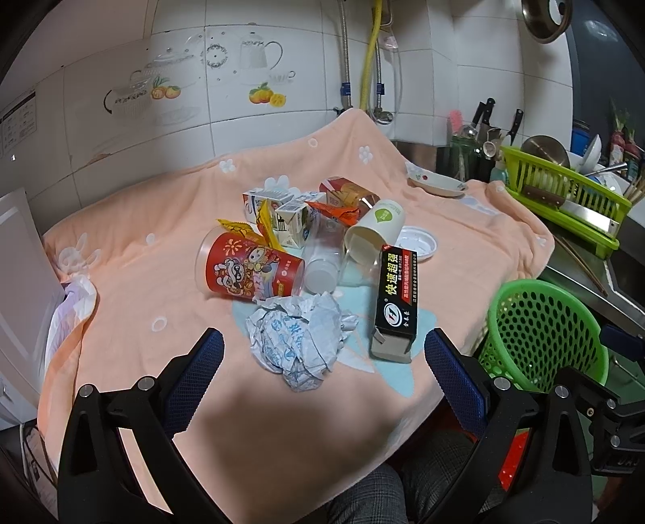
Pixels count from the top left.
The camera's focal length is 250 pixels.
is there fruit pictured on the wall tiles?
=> yes, there is
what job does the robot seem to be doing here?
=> Looks like it's clearing a pile of empty packaging and cups off a cloth-covered surface.
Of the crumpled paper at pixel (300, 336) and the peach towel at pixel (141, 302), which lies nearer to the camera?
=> crumpled paper
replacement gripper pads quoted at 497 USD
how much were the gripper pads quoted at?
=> 497 USD
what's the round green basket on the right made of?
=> plastic, by the look of it
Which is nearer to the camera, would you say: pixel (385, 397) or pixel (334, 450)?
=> pixel (334, 450)
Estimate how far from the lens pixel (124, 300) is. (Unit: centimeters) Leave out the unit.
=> 29.7
